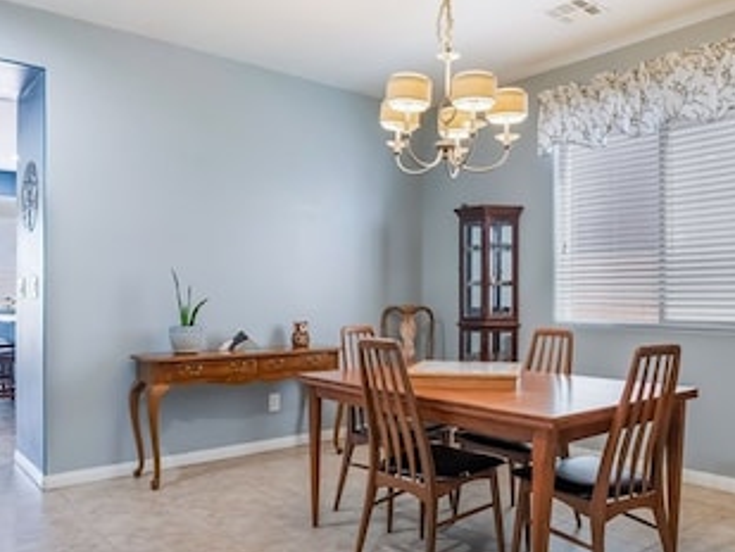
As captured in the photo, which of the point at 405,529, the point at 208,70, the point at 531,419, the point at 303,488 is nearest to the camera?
the point at 531,419

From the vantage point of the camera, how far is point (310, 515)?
3.31 meters

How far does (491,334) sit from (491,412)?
247cm

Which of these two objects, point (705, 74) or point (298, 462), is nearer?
point (705, 74)

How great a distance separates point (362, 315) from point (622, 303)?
2.03m

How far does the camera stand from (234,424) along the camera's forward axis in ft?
15.1

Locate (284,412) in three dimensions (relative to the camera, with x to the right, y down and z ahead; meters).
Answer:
(-0.59, 1.00, 4.86)

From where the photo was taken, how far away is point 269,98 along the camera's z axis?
4.86 metres

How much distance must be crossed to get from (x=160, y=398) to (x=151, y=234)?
1.04 m

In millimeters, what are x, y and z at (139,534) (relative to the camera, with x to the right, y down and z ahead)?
(-1040, 1193, 3124)

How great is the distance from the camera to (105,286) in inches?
163

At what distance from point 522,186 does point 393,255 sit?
4.07 feet

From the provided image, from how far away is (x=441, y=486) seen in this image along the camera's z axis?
246 centimetres

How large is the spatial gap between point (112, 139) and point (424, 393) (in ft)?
8.79

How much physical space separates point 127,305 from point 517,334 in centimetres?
261

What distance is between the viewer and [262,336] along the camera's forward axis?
4783mm

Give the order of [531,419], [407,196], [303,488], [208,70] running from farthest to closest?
1. [407,196]
2. [208,70]
3. [303,488]
4. [531,419]

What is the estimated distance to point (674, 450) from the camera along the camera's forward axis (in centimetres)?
250

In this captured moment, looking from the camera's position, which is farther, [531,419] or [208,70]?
[208,70]

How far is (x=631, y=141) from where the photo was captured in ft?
13.4

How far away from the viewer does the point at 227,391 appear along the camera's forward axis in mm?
4600

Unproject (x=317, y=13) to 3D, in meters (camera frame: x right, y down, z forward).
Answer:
(-0.27, -1.47, 3.84)

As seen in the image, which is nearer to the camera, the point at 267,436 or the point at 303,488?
the point at 303,488
